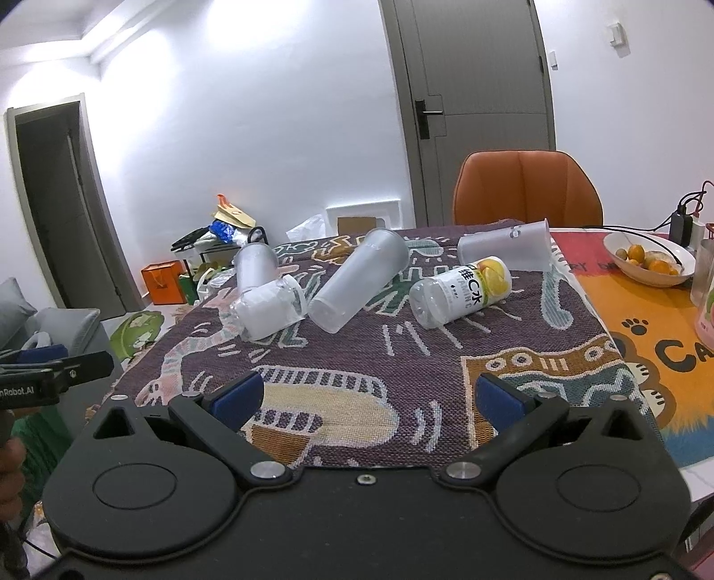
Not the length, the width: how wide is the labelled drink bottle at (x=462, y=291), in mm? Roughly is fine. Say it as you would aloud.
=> fifty-nine millimetres
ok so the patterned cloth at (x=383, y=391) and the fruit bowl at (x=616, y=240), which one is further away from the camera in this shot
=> the fruit bowl
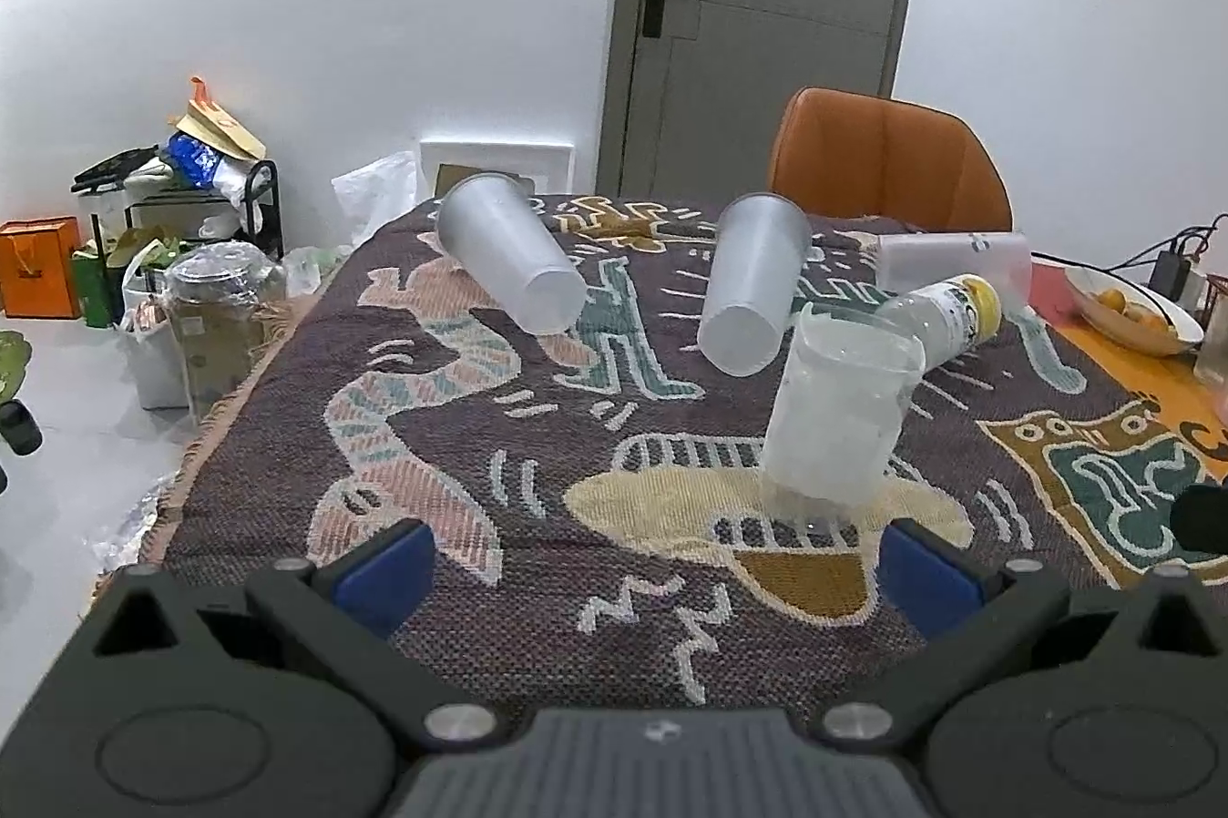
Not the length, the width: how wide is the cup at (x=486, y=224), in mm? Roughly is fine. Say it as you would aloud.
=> sixty-three millimetres
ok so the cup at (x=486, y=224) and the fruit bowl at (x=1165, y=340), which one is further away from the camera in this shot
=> the fruit bowl
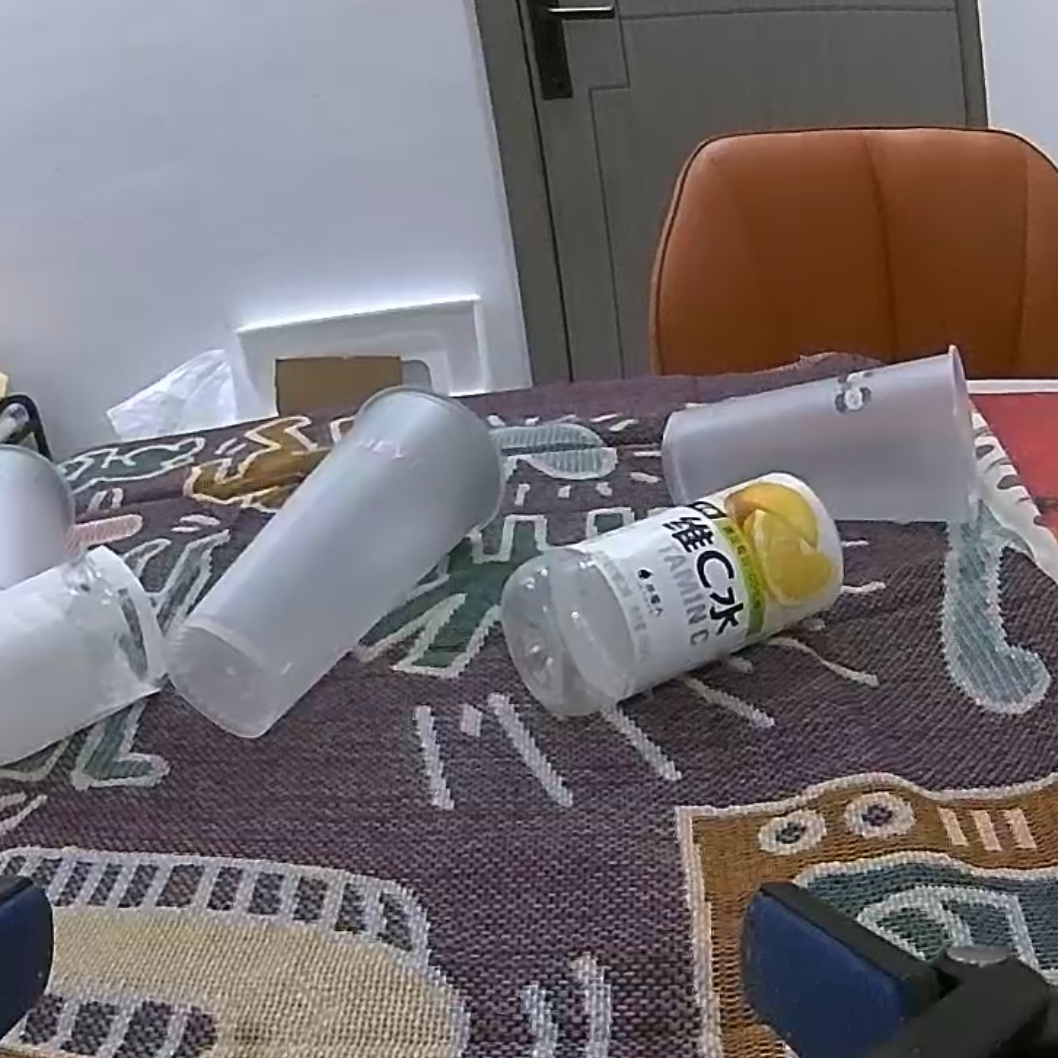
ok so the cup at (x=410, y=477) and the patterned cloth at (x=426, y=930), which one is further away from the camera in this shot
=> the cup
